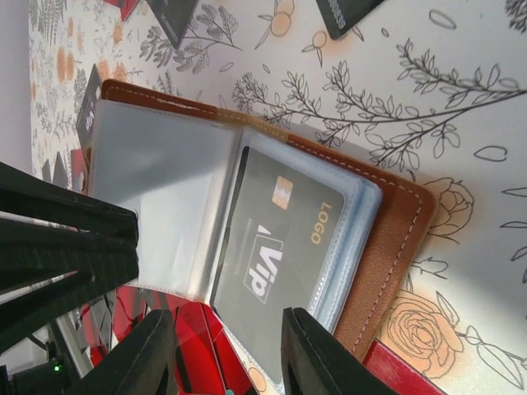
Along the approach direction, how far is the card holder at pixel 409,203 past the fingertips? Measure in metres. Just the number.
0.022
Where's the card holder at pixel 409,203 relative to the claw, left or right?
right
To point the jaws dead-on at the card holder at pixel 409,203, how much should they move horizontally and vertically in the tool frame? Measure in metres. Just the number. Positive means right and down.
+0.051, -0.027
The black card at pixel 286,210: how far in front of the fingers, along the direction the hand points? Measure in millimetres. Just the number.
48
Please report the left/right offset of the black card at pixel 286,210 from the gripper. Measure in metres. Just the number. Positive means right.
+0.020
